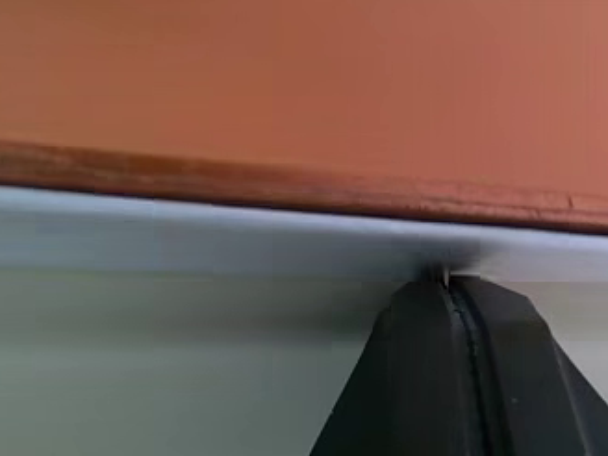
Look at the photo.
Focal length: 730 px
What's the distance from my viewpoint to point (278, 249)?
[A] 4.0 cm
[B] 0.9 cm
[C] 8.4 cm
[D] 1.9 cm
C
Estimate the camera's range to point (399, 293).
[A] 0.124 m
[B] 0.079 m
B
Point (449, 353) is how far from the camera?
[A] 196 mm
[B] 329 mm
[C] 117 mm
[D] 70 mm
D
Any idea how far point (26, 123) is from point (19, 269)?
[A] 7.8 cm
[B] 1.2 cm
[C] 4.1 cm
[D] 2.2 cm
D
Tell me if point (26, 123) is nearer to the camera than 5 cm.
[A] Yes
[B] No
B
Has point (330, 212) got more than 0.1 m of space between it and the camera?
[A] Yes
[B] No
B
